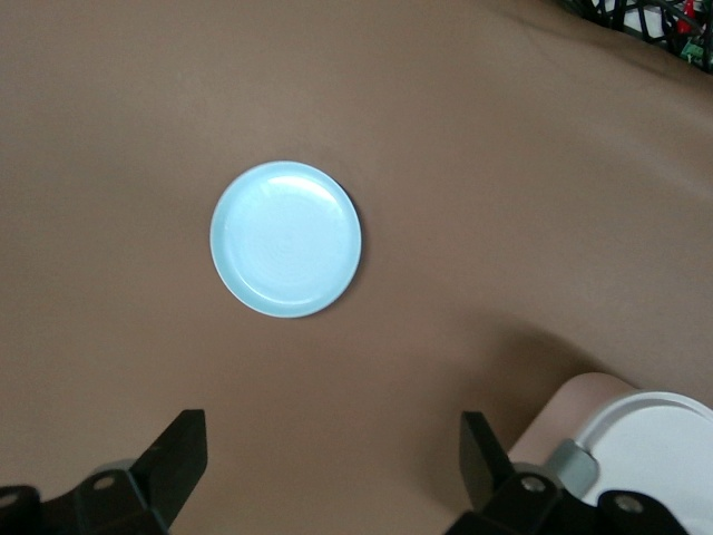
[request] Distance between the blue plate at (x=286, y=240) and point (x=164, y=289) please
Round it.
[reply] The real-world distance between the blue plate at (x=286, y=240) and point (x=164, y=289) is approximately 18 centimetres.
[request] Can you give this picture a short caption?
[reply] Blue plate on a brown surface
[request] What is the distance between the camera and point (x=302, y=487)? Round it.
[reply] The image puts point (x=302, y=487) at a depth of 56 centimetres.
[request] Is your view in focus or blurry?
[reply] Mostly in focus
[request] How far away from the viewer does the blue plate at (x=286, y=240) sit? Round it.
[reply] In camera coordinates, the blue plate at (x=286, y=240) has a depth of 53 centimetres.
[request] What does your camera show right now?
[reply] A round light blue plate lies on a plain brown surface, with my black gripper fingers at the bottom, a white and pink object at the lower right, and part of a black mesh-like item in the top right corner.
